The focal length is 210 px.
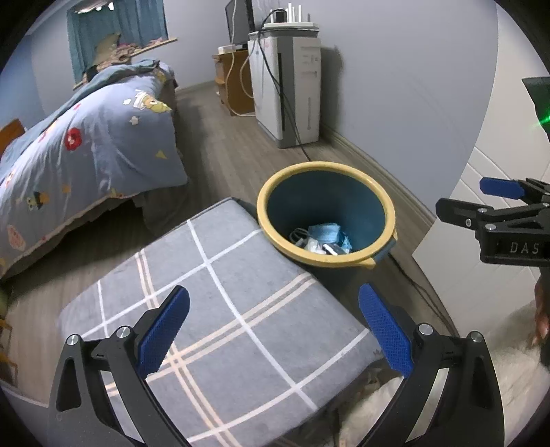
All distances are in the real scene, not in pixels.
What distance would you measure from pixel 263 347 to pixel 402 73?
2.675 ft

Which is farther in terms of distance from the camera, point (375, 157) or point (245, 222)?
point (375, 157)

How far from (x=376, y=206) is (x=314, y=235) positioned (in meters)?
0.190

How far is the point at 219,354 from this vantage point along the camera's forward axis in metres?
0.250

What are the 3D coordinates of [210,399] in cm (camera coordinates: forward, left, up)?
(20.5, 8.7, -23.1)

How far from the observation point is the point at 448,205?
0.381 ft

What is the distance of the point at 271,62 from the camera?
68.9 centimetres

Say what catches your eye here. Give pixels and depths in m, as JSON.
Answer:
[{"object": "grey checked stool", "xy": [220, 316], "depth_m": 0.287}]

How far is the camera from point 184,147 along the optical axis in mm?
1125

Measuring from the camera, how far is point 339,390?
0.205 metres

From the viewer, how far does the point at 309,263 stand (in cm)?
30.8

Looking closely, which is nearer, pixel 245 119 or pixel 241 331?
pixel 241 331

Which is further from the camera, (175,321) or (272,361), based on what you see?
(272,361)

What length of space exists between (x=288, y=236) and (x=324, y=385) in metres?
0.386

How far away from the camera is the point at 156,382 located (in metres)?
0.214

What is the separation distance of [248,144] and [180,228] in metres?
0.795

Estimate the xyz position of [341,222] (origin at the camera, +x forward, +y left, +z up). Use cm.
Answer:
(54.3, -17.4, 1.1)

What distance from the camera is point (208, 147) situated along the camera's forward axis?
108.5cm
